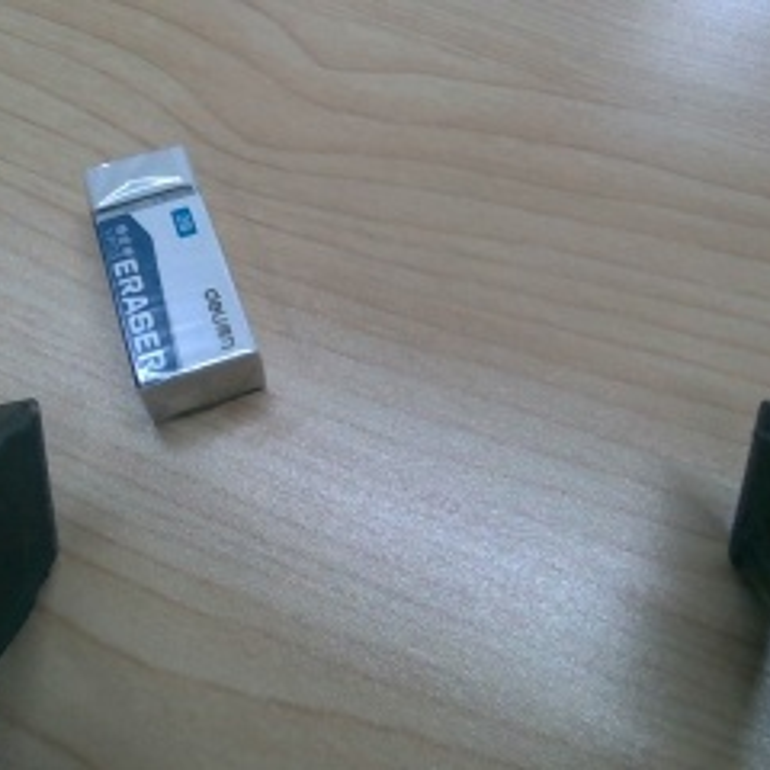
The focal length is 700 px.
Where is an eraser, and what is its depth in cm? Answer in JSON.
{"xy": [174, 283], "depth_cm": 10.3}
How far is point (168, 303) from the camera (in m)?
0.102
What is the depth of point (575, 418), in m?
0.106
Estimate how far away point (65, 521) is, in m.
0.099
